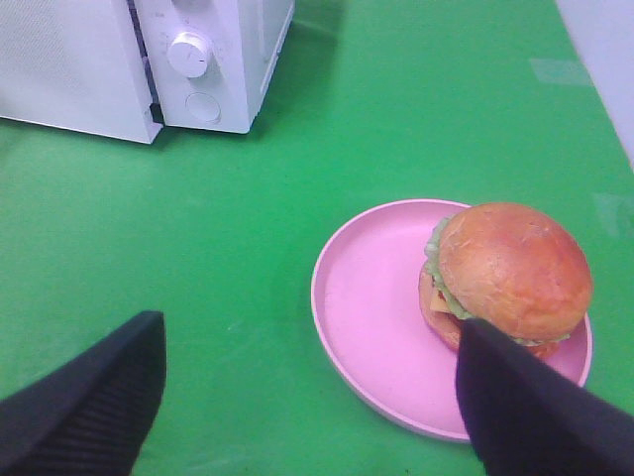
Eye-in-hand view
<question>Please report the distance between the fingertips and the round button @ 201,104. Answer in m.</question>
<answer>0.42 m</answer>
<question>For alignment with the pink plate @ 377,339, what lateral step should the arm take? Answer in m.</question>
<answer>right by 0.05 m</answer>
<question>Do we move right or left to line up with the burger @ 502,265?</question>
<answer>right</answer>
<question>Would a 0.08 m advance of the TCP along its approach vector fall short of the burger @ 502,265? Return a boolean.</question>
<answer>true</answer>
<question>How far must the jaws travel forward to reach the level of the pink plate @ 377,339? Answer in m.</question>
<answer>0.22 m</answer>
